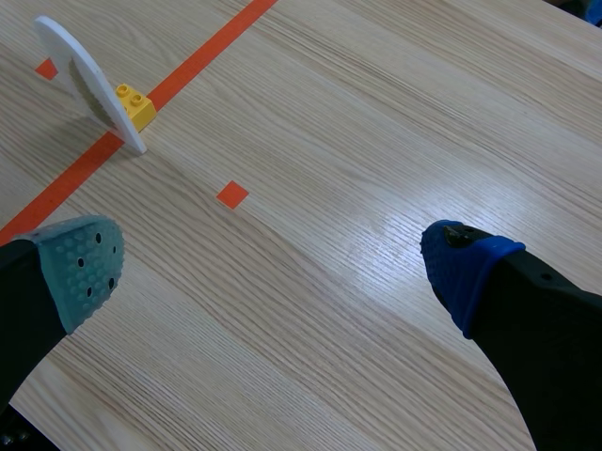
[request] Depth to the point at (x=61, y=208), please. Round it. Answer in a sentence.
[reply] In camera coordinates, the point at (x=61, y=208) has a depth of 29 cm.
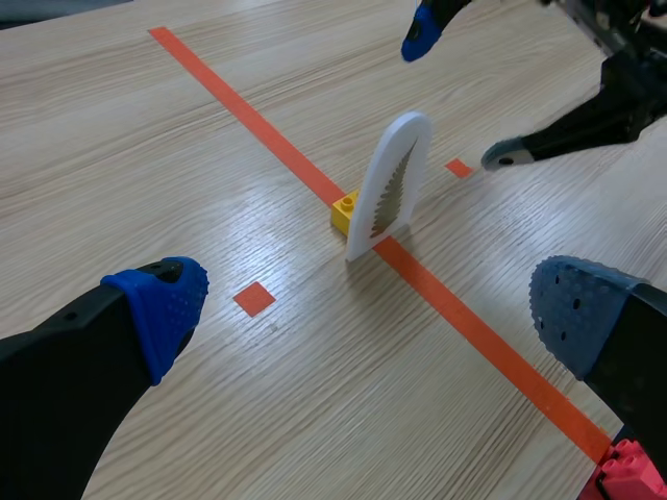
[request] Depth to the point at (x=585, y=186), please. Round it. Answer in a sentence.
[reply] In camera coordinates, the point at (x=585, y=186) has a depth of 37 cm.
